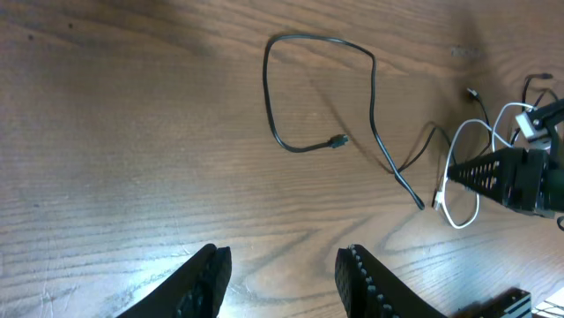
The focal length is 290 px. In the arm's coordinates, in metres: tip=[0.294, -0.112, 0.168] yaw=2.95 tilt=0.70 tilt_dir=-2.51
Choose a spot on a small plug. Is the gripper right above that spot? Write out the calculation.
Small plug: pixel (337, 140)
Going straight down, the gripper lands at: (182, 202)
Gap right in the image ~ 0.169 m
Gap up in the image ~ 0.063 m
Image right, in the arm's axes = (cos(yaw), sin(yaw)) = (cos(2.95), sin(2.95)) = (-0.982, 0.190)
Image up, in the arm's axes = (-sin(yaw), cos(yaw)) = (-0.190, -0.982)
Move = gap right * image right + gap up * image up = 0.169 * (-0.982, 0.190) + 0.063 * (-0.190, -0.982) = (-0.178, -0.030) m
Target = tip + move = (0.294, -0.112) + (-0.178, -0.030) = (0.116, -0.142) m
Distance to move = sqrt((-0.178)**2 + (-0.030)**2) = 0.181 m
Lined up (within 0.02 m)? 0.181 >= 0.02, so no
